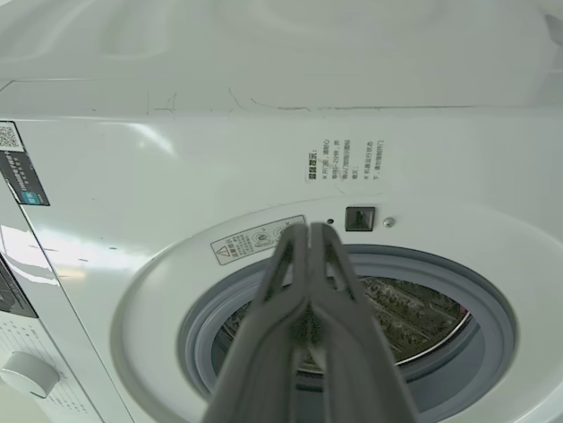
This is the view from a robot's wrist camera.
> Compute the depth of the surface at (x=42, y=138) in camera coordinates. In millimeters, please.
284 mm.
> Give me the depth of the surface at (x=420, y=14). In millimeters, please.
419 mm.
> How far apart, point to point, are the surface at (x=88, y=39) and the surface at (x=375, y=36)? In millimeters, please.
244 mm.
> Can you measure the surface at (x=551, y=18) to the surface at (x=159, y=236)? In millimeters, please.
405 mm.
